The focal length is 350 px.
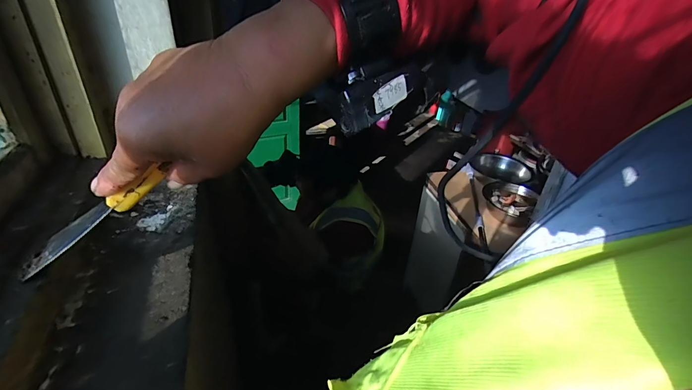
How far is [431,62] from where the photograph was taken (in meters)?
0.28

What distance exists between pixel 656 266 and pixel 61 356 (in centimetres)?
35.6

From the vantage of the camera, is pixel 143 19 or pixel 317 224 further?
pixel 317 224

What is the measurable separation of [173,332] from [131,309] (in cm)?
4.5

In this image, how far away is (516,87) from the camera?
237 mm

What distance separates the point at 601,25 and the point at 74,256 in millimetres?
441

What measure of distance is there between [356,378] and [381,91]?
20.1 cm

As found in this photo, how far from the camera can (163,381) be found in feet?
0.83

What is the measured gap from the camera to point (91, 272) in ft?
1.06

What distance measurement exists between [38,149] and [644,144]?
0.51 m

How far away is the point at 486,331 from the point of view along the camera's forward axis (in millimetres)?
163

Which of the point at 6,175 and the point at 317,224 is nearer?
the point at 6,175

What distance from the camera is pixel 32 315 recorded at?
9.92 inches

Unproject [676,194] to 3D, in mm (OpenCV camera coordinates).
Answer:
(129, 0, 138)

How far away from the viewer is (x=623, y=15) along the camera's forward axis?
16.8 cm

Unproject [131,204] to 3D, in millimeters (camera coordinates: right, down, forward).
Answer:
(-158, 7, 259)

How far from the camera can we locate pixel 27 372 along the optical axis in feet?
0.78

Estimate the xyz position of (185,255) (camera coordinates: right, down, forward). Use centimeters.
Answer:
(-16.4, 6.2, 36.0)

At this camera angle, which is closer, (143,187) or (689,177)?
(689,177)

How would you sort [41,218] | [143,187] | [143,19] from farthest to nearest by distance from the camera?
[143,19]
[41,218]
[143,187]

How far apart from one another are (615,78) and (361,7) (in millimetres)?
137

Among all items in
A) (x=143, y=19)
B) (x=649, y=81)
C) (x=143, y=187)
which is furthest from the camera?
(x=143, y=19)

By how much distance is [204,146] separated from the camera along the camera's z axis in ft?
0.67
